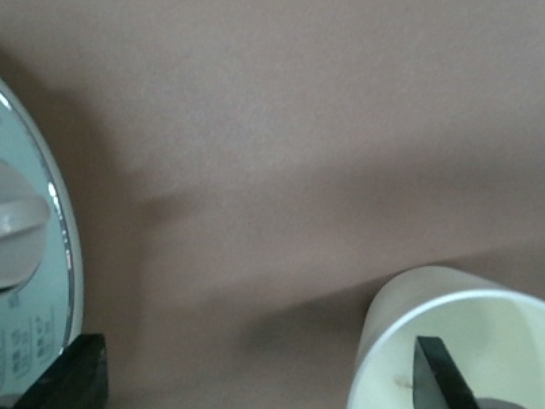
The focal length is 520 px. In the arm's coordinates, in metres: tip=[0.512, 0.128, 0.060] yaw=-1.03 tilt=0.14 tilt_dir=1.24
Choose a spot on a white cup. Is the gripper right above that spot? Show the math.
White cup: pixel (521, 351)
Spot straight below the gripper: (283, 311)
Gap right in the picture: about 0.095 m
Gap up in the picture: about -0.009 m
Picture right, in the arm's axes = (cos(yaw), sin(yaw)) = (cos(-1.03), sin(-1.03)) = (0.515, -0.857)
Picture up, in the arm's axes = (-sin(yaw), cos(yaw)) = (0.857, 0.515)
Move = gap right * picture right + gap up * picture up = 0.095 * (0.515, -0.857) + (-0.009) * (0.857, 0.515) = (0.041, -0.086) m
Target = tip + move = (0.512, 0.128) + (0.041, -0.086) = (0.553, 0.042) m
Length of the move = sqrt(0.041^2 + (-0.086)^2) = 0.095 m
Lined up (within 0.02 m)? 0.095 >= 0.02, so no
